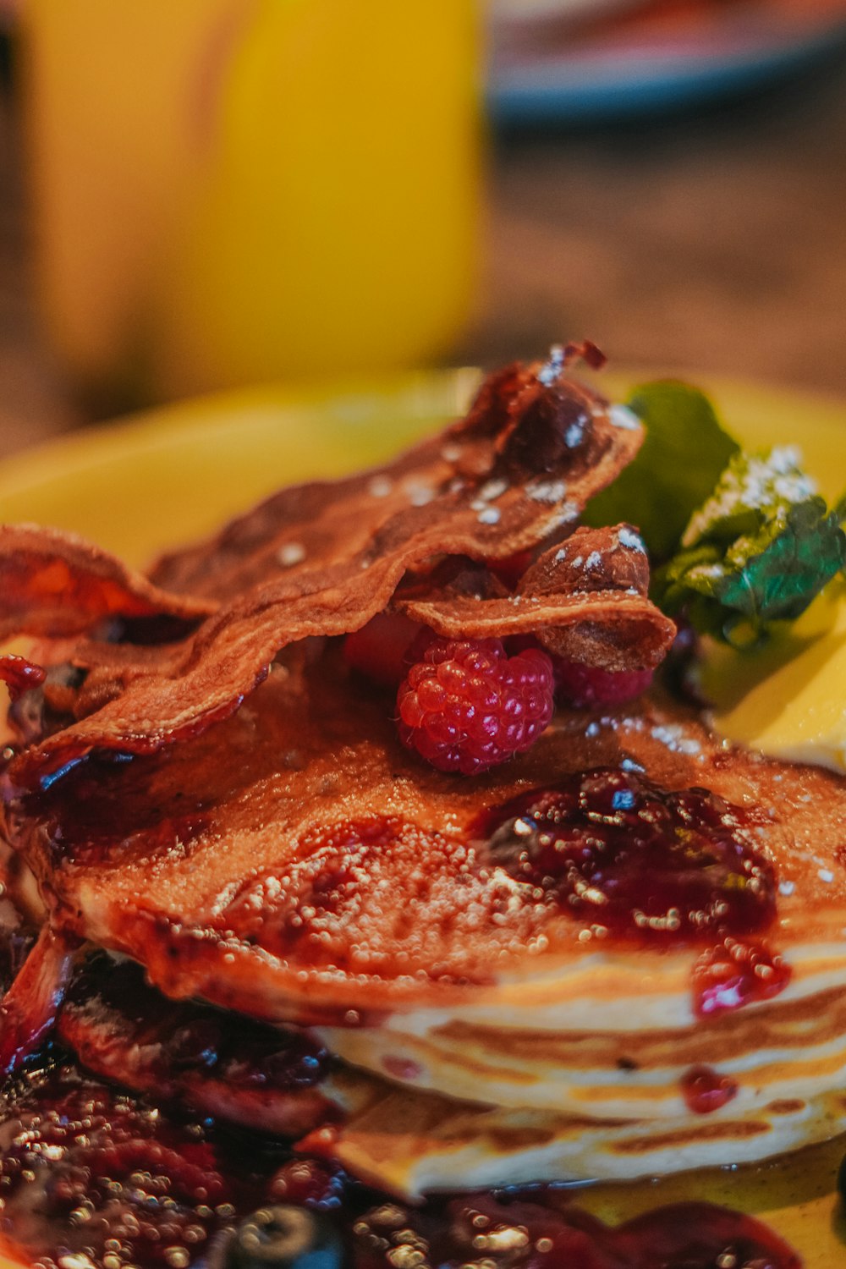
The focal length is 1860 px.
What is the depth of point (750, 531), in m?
0.256
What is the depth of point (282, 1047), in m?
0.240
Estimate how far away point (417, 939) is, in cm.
22.7
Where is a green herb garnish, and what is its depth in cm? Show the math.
Pixel: (666, 466)
Edge pixels: (640, 535), (696, 388)
Span in the image = sqrt((696 - 640)^2 + (535 - 388)^2) = 157 px
True span: about 2.3 cm
Depth = focal length * true span / span in the image = 1860 * 2.3 / 157 = 27.2 cm
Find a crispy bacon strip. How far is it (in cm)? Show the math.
Pixel: (567, 604)
Edge pixels: (398, 607), (671, 622)
Span in the image = sqrt((671 - 398)^2 + (622 - 607)^2) = 273 px
True span: about 3.5 cm
Depth = focal length * true span / span in the image = 1860 * 3.5 / 273 = 23.8 cm
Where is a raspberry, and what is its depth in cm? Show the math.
Pixel: (473, 702)
Edge pixels: (400, 713), (552, 690)
Span in the image = sqrt((552 - 400)^2 + (713 - 690)^2) = 154 px
True span: about 2.0 cm
Depth = focal length * true span / span in the image = 1860 * 2.0 / 154 = 24.2 cm
